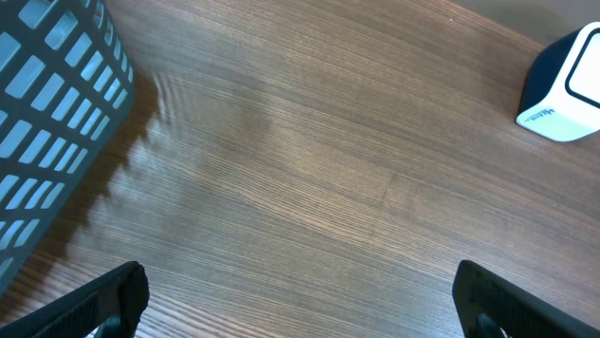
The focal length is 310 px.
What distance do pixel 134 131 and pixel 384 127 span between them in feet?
0.978

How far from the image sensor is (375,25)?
1.372 ft

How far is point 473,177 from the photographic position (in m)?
0.400

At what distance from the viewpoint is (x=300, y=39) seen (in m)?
0.397

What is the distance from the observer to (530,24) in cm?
44.8

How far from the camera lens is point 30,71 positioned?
0.181 metres

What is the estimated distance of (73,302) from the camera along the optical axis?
0.225ft

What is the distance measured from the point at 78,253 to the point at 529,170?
0.557 meters

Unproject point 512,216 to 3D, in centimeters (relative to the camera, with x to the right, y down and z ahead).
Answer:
(27.8, 6.3, 39.9)

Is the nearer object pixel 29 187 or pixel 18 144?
pixel 18 144

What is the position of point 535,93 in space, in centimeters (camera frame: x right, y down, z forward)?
(31.1, -10.0, 40.1)

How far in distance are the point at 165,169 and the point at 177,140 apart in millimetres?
36

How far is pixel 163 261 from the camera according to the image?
0.325 m

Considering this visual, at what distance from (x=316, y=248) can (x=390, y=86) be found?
0.228 meters

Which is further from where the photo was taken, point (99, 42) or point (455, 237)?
point (455, 237)

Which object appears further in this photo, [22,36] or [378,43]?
[378,43]

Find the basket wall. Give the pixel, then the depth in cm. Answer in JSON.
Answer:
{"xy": [45, 121], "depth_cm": 21.1}

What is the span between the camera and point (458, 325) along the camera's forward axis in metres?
0.363
